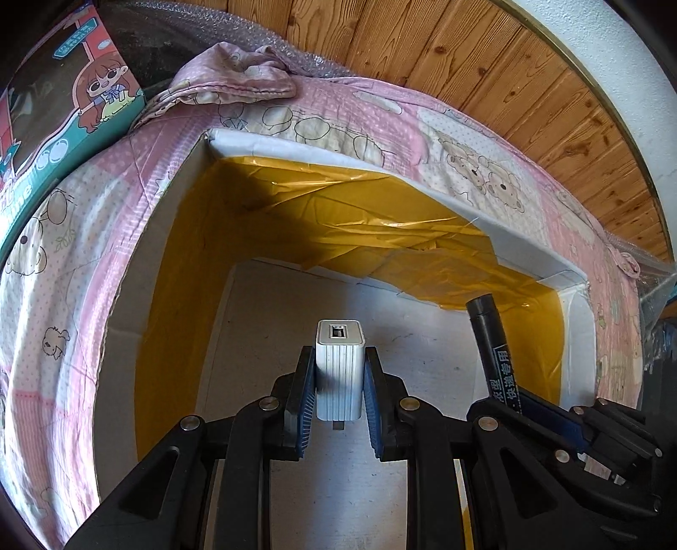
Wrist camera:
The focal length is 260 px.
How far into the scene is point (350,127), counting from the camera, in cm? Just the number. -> 25.2
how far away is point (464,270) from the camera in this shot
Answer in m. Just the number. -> 0.141
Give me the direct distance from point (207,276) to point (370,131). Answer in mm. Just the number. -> 242
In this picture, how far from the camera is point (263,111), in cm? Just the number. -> 23.1
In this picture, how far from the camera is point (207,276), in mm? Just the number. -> 119
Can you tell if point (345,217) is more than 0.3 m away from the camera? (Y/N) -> N
